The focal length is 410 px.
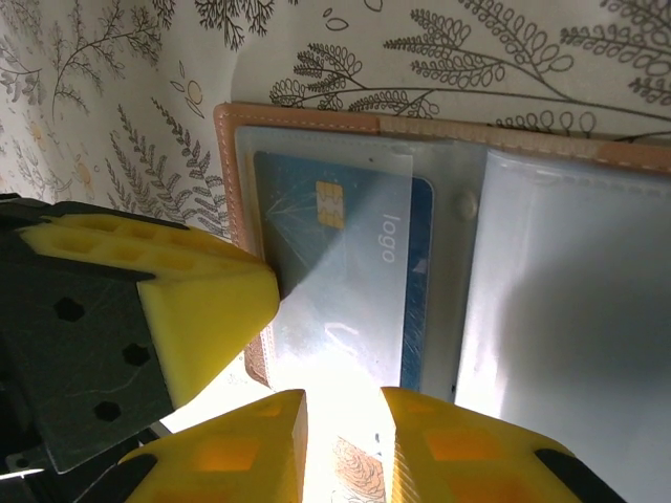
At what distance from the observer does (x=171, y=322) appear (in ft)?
0.308

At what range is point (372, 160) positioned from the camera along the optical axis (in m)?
0.088

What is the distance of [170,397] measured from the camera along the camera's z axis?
100mm

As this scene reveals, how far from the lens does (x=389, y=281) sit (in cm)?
9.6

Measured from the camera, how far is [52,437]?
9.6 cm

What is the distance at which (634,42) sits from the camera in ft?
0.199

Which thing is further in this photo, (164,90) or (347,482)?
(347,482)

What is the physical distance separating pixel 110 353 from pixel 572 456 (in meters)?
0.094

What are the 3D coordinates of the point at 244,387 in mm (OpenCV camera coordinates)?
(-44, 64, 191)

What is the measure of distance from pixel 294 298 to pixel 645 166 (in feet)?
0.292

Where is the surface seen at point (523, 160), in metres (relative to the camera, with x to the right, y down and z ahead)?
(0.033, -0.016, 0.074)

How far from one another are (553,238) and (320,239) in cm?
5.4

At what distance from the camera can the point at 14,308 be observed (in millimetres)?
85

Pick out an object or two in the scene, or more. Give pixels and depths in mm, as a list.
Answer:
- open card holder (316, 117): 102 mm
- teal-blue credit card (346, 272): 104 mm

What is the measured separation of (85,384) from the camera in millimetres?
94

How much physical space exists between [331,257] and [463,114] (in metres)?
0.046

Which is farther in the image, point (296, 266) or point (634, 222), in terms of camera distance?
point (296, 266)

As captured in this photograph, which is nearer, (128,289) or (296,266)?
(128,289)
